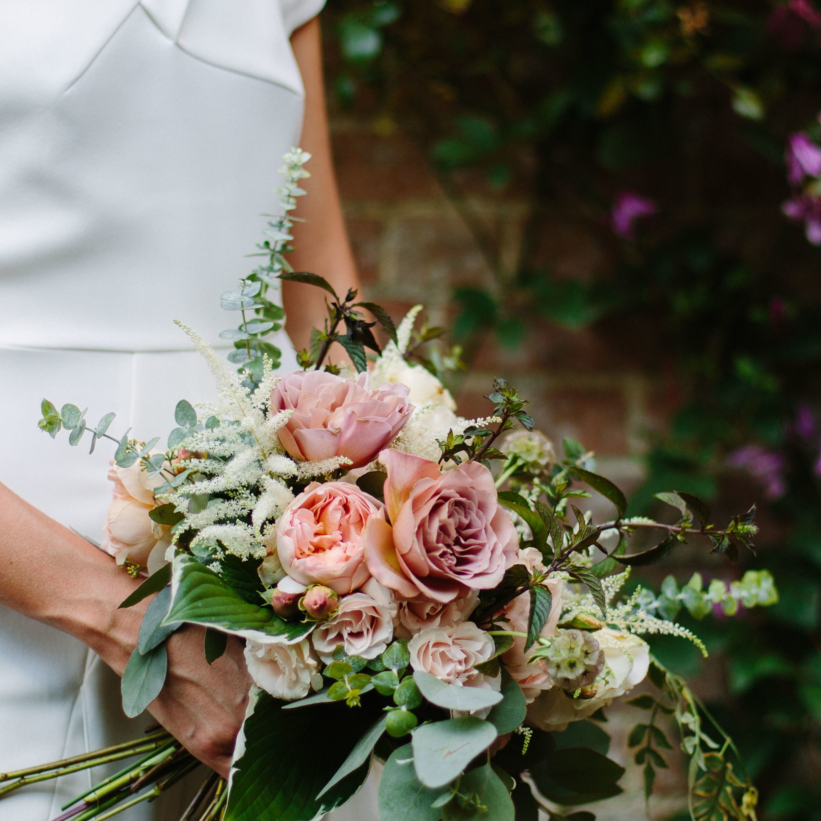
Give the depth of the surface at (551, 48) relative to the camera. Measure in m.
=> ~1.475 meters
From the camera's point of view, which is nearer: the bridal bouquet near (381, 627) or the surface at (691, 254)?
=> the bridal bouquet near (381, 627)
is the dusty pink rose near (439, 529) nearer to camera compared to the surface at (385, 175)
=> yes
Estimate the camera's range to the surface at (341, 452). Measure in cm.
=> ~82.1 centimeters
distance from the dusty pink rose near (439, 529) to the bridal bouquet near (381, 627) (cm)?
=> ~6.3 centimeters
